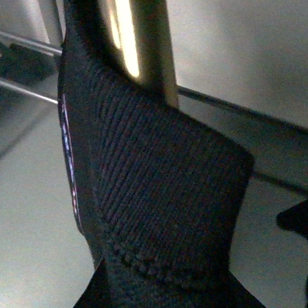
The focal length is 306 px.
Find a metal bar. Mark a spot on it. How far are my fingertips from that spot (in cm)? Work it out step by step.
Where the fingertips would meet: pixel (141, 218), depth ~ 10.0 cm
Metal bar: pixel (137, 24), depth ~ 7.5 cm
Forward = object depth - fingertip depth = 7.5 - 10.0 = -2.5 cm
Right of the fingertips ~ -0.3 cm
Down from the fingertips ~ -5.3 cm
Total distance = sqrt(forward**2 + right**2 + down**2) = sqrt((-2.5)**2 + (-0.3)**2 + (-5.3)**2) = 5.9 cm
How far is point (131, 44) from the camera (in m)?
0.07
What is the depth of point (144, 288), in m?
0.06
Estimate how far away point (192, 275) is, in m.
0.06
